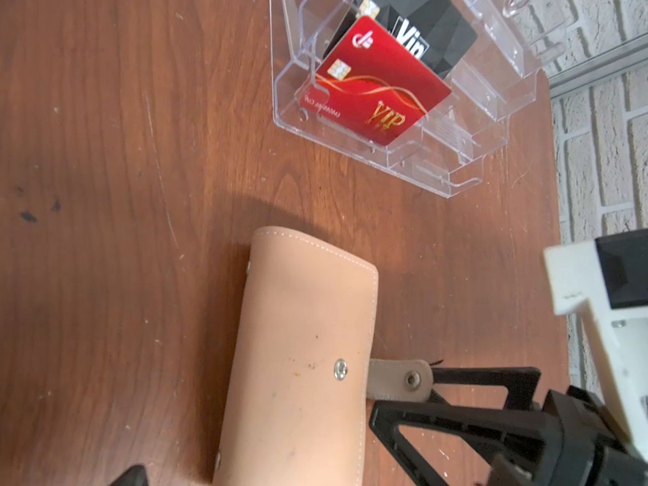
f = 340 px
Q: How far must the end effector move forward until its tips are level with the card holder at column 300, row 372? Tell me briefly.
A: Around 5.8 cm to go.
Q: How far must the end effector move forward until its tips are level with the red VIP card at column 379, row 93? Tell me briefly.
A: Around 15.6 cm to go.
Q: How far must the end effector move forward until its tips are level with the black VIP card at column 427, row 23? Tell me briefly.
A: Around 15.3 cm to go.
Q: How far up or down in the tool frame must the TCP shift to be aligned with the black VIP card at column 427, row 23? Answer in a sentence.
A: Go 11.9 cm up.
